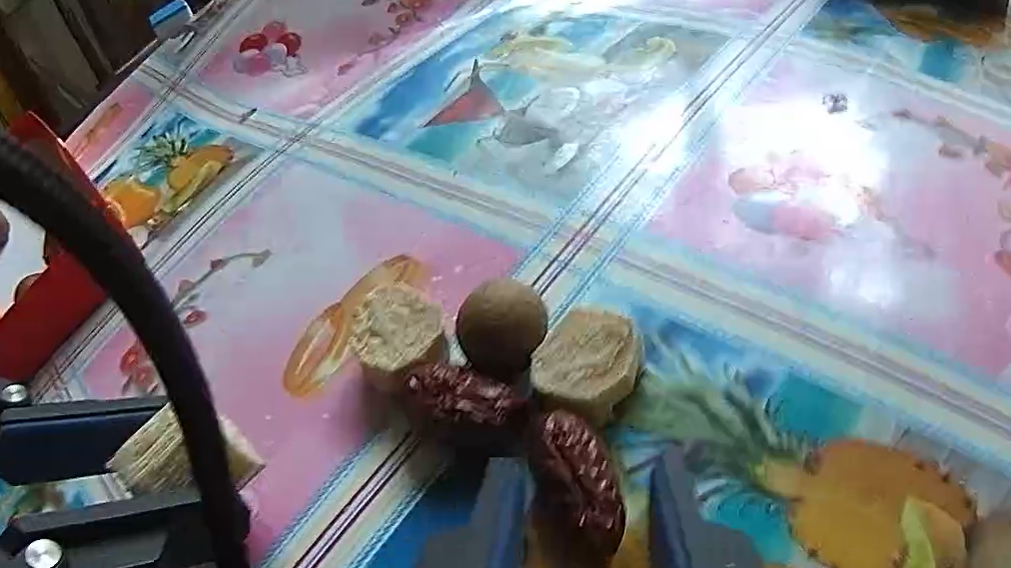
**Question:** I'm wondering whether the brown fruit @ [500, 324] is less wide than 2 in. (Y/N)
**Answer:** Y

